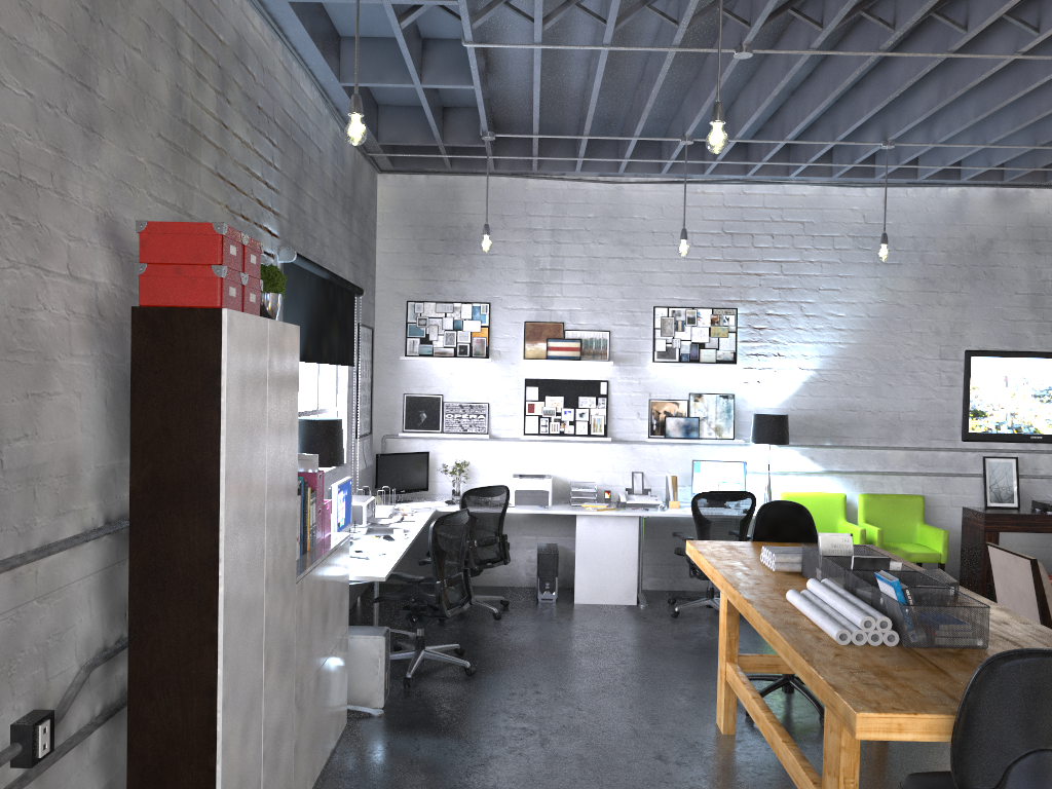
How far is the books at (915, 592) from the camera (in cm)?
371.2
